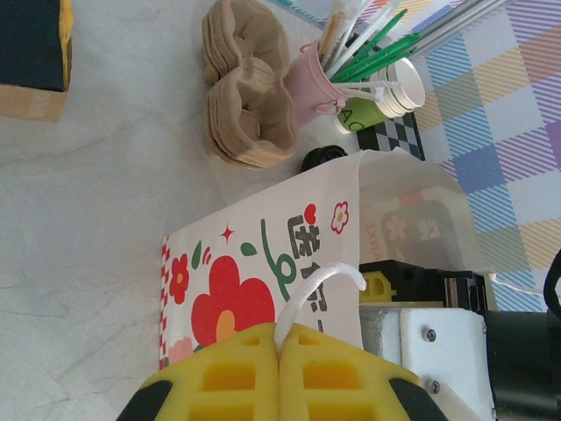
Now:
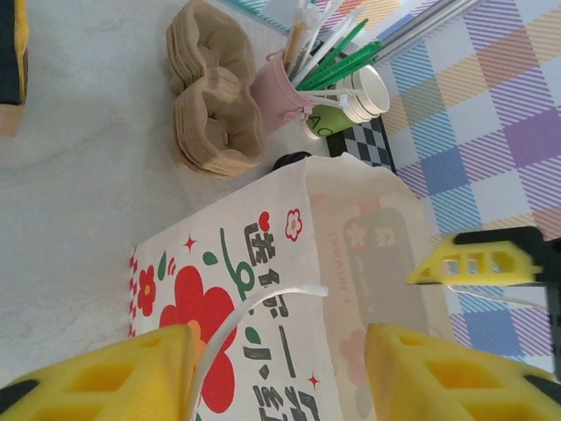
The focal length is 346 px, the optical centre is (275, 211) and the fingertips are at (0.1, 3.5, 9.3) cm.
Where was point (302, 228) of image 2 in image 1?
[348, 221]
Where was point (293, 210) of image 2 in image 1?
[341, 202]
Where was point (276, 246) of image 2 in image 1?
[321, 239]
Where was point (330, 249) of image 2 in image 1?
[367, 241]
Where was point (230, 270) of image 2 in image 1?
[269, 262]
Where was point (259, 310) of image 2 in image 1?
[302, 303]
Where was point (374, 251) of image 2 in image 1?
[416, 243]
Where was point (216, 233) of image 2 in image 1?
[257, 224]
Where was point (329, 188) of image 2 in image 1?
[370, 179]
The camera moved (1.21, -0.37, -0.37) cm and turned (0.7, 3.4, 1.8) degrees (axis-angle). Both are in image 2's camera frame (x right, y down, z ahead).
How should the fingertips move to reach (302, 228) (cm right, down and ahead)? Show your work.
In image 1: (348, 221)
Lens distortion: small
Corrected for the turn = (348, 221) rotated by (-0.7, -3.4, -1.8) degrees = (327, 223)
Parallax in x = 327 - 302 = 25 px
Pixels from centre = 327 - 275 = 52 px
Depth = (focal length * move right - pixels from centre * move ahead) / parallax = (346 * 1.21 - 52 * (-0.37)) / 25 = (418.66 - (-19.24)) / 25 = 437.9 / 25 = 17.5 cm
Right of the camera = (x - centre x) * depth / focal length = (302 - 275) * 17.5 / 346 = 1.4 cm
Down from the camera = (y - centre y) * depth / focal length = (228 - 211) * 17.5 / 346 = 0.9 cm
Offset = (right, down, depth) - fingertips = (1.4, 0.9, 17.5) - (0.1, 3.5, 9.3) = (1.3, -2.6, 8.2) cm
Between the fingers? no
